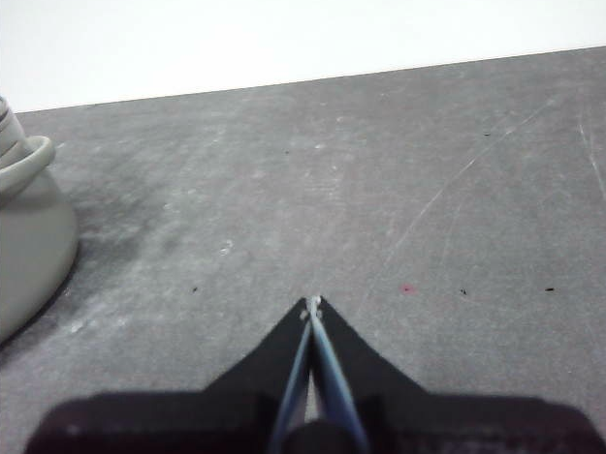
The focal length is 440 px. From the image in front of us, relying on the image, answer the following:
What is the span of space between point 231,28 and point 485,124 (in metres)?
0.447

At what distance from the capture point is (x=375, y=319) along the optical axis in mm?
281

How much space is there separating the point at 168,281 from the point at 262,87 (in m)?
0.494

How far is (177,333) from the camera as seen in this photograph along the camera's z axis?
0.990 ft

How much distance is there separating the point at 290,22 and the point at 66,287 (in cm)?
53.0

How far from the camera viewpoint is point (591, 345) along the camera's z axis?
239 millimetres

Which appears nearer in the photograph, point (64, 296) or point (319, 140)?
point (64, 296)

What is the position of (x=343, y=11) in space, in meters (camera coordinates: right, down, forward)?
(0.063, -0.333, 0.673)

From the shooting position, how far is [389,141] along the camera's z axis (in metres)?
0.496

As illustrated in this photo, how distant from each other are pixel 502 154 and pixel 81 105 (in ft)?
2.488

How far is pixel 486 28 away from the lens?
25.66 inches

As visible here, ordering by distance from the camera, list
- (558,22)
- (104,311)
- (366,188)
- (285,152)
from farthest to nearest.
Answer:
(558,22), (285,152), (366,188), (104,311)

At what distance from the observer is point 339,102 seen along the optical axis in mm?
633

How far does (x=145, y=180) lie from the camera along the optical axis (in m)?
0.516

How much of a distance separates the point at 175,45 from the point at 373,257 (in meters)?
0.597

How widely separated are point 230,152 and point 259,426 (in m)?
0.509

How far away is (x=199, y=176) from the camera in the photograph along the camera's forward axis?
1.649 feet

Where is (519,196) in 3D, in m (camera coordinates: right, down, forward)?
(0.181, -0.025, 0.364)

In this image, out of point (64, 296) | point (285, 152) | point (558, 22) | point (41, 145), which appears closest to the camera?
point (41, 145)

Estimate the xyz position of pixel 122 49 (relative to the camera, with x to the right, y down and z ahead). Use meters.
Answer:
(-0.312, -0.308, 0.767)

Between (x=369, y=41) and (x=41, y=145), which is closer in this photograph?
(x=41, y=145)

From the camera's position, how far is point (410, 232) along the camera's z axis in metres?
0.349

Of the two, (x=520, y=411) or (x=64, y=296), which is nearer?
(x=520, y=411)
